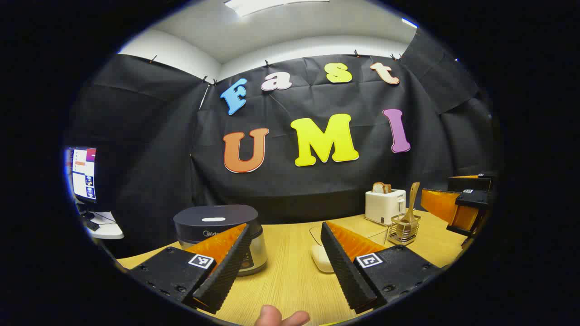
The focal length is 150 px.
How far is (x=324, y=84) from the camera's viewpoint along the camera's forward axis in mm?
729

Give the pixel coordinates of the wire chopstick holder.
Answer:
(404, 228)

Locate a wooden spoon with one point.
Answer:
(412, 199)

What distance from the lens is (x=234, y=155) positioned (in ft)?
2.729

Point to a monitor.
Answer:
(84,174)

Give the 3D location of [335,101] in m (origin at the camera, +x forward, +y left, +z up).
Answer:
(0.701, -0.258, 0.399)

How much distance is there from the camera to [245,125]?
2.819ft

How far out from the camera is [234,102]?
0.903 meters

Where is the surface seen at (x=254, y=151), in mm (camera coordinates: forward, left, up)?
(808, 198, 90)

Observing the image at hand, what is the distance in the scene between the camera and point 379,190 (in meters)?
0.521

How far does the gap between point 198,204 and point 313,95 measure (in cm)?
110.3

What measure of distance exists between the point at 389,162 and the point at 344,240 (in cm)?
69.0

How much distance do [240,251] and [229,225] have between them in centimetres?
12.8

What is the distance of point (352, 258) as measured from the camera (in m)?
0.073

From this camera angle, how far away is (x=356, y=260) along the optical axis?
0.064 metres

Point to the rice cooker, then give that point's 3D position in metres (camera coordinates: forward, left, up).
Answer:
(217, 214), at (0.270, 0.155, -0.125)

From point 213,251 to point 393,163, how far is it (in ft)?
2.606

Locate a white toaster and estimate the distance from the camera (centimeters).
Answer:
[385,203], 43.9 centimeters

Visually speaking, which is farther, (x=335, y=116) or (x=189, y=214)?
(x=335, y=116)

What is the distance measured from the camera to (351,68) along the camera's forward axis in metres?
0.678

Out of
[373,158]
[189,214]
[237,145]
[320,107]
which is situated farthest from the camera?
[237,145]

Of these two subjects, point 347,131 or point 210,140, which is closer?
point 347,131
